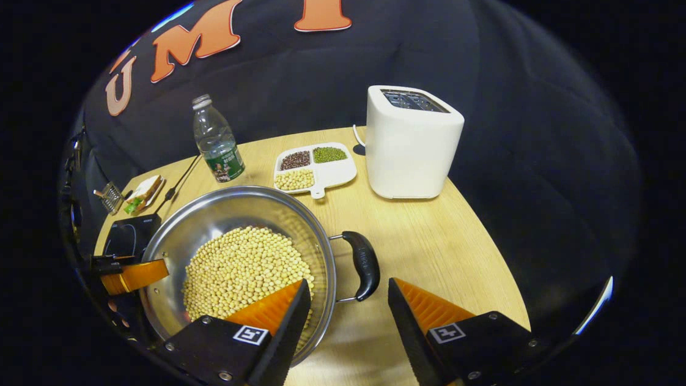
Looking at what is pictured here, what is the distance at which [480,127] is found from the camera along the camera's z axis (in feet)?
1.686

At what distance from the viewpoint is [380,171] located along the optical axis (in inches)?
10.47

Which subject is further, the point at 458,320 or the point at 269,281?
the point at 269,281

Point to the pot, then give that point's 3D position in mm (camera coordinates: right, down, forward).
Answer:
(223, 213), at (-168, 31, 237)

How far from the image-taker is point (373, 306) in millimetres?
174

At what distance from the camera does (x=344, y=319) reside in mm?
165

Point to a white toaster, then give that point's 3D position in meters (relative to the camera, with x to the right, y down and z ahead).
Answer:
[409, 139], at (0.081, -0.074, 0.220)

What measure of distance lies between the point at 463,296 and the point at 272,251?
24.3 cm

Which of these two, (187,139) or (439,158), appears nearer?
(439,158)

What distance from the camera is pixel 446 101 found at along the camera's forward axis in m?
0.513

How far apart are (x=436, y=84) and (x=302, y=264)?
646 millimetres

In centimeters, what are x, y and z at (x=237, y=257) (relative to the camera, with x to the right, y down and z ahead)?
(-13.7, 9.4, 21.4)

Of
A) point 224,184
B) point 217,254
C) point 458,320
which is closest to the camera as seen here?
point 458,320

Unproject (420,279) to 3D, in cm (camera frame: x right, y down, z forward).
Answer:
(9.0, 11.4, 19.3)

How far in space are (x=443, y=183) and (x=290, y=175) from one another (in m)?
0.253

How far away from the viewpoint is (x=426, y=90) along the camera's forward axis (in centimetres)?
49.8

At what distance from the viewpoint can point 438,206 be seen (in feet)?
0.925

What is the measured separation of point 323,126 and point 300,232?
475 millimetres

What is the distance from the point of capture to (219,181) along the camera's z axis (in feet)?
0.899
